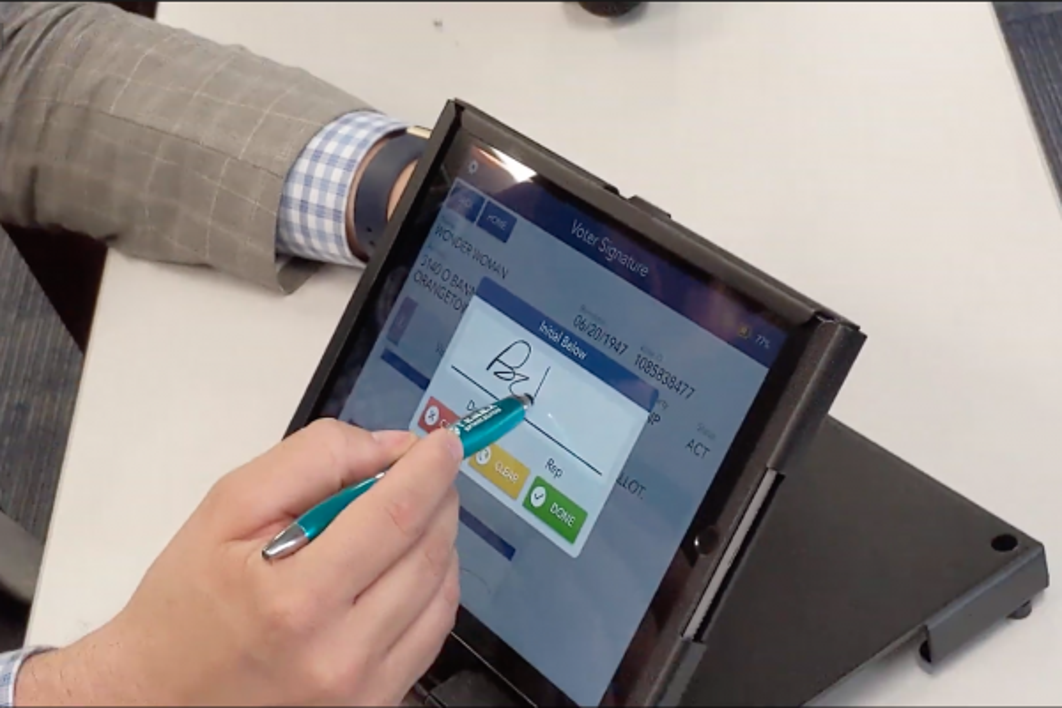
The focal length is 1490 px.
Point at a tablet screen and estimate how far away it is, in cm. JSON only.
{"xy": [592, 407], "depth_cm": 58.6}
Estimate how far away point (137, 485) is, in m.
0.71
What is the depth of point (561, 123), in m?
0.81
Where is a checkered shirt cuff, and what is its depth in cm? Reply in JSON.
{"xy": [326, 188], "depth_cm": 75.9}
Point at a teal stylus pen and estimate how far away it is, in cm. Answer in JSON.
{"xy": [471, 445], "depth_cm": 55.7}
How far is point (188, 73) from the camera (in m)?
0.79
